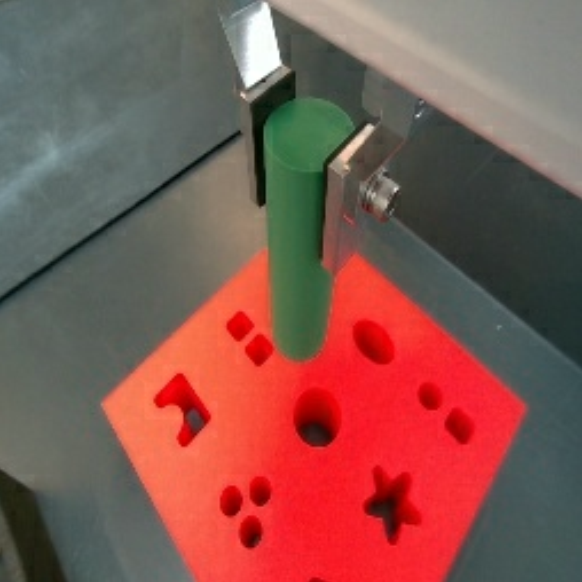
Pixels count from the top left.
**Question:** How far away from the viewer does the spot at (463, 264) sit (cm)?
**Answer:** 38.8 centimeters

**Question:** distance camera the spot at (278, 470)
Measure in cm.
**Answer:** 24.5 centimeters

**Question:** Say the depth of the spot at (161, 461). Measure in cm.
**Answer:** 24.7 centimeters

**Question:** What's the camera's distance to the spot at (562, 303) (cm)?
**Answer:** 33.2 centimeters

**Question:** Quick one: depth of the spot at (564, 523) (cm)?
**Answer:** 27.8 centimeters

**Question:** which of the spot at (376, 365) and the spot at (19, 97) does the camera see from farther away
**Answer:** The spot at (19, 97)

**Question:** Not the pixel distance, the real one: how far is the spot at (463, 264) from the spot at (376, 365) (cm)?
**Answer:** 17.1 centimeters

